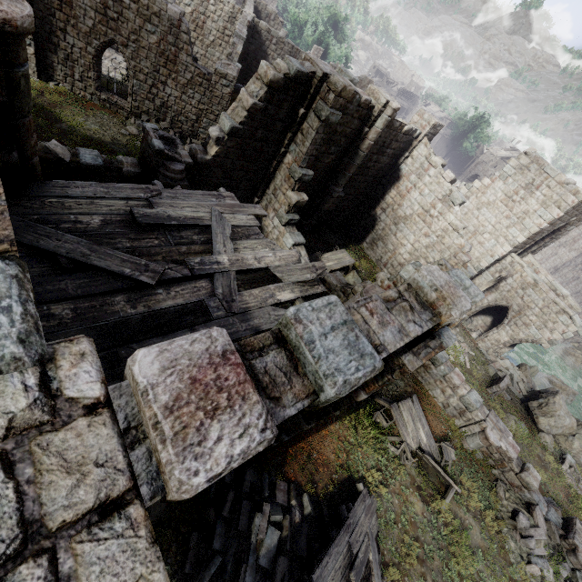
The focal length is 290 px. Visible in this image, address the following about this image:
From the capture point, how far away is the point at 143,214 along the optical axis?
4824 mm

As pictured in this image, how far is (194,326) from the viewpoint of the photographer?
13.1ft

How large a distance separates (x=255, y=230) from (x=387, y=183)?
15.7 metres

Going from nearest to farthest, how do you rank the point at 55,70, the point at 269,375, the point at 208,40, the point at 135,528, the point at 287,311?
the point at 135,528, the point at 269,375, the point at 287,311, the point at 55,70, the point at 208,40

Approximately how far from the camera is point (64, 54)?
52.2 ft

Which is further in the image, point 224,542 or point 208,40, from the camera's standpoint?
point 208,40

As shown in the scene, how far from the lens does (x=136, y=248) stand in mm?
4465

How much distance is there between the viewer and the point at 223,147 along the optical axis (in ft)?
36.3

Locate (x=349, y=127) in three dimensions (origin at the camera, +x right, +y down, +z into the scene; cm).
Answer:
(277, -770, 1373)

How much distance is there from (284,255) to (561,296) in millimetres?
23364

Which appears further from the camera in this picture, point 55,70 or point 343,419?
point 55,70

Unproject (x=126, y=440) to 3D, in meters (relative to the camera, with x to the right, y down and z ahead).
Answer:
(-0.83, 0.76, 1.48)

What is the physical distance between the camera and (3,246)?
1712mm

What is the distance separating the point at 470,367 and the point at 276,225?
1434cm

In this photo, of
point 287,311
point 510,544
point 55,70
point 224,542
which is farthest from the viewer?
point 55,70

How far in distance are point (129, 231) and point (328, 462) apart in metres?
9.20

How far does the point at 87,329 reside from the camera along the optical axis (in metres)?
3.38

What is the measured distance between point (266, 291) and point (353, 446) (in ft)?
27.0

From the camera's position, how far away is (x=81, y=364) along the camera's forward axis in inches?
60.9

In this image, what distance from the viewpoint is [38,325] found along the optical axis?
154cm

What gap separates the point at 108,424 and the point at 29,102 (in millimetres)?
4529

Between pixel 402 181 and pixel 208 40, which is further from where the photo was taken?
pixel 208 40

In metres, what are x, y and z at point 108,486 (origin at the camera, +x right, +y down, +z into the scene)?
(-0.83, 0.89, 1.32)
